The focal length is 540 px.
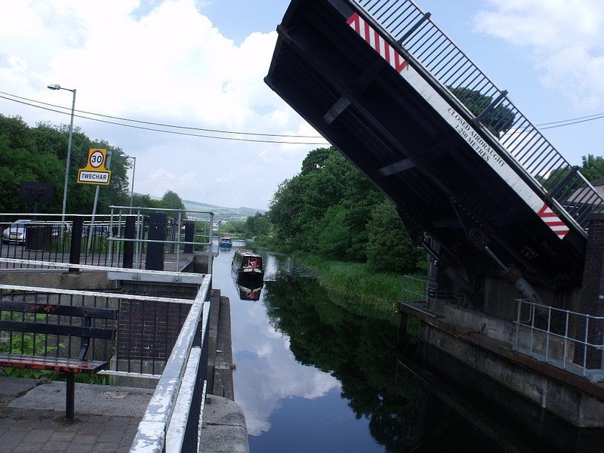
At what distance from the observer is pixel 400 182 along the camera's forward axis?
10992 millimetres

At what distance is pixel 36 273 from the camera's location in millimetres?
7684

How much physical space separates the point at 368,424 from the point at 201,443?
6.40 metres

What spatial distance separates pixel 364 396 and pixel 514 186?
221 inches

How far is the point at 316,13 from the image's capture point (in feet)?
25.8

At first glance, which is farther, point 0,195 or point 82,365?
point 0,195

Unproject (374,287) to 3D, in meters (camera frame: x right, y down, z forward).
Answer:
(3.07, 2.58, 23.08)

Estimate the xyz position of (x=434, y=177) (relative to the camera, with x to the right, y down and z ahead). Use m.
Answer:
(2.16, -0.79, 8.83)

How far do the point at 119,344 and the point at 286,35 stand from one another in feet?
16.1

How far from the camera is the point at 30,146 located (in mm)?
42875

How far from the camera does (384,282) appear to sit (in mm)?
22906

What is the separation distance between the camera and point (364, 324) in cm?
1845

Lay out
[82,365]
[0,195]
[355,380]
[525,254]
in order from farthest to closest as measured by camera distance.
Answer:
[0,195]
[355,380]
[525,254]
[82,365]

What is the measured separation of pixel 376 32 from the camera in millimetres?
7488

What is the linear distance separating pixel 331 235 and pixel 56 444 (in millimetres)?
34220

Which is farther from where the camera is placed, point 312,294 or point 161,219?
point 312,294

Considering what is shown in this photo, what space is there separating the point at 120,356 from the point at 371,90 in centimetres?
525

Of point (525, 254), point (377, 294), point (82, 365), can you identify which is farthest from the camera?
point (377, 294)

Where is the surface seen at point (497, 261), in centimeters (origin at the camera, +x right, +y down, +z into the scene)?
(360, 65, 1001)

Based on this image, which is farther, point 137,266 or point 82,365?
point 137,266

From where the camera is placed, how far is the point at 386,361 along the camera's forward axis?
14.1 meters

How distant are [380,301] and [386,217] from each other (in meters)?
5.62

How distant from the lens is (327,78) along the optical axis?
8242 mm
